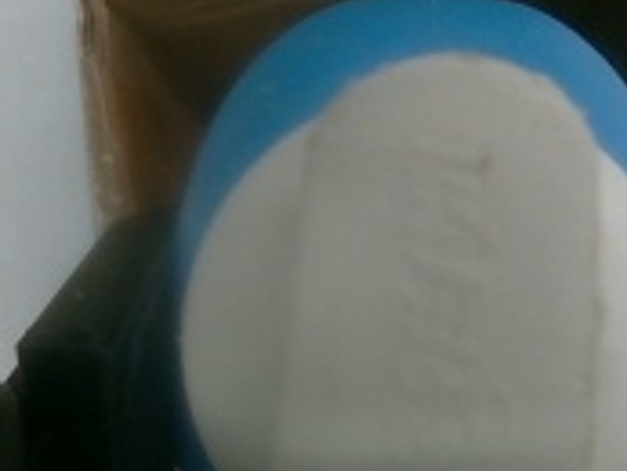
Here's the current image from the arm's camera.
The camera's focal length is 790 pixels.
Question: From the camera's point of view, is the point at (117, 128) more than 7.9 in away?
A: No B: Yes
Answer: A

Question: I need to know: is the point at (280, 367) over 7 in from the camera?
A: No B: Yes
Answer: A

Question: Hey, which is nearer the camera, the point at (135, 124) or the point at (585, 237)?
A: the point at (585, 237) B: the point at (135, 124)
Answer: A

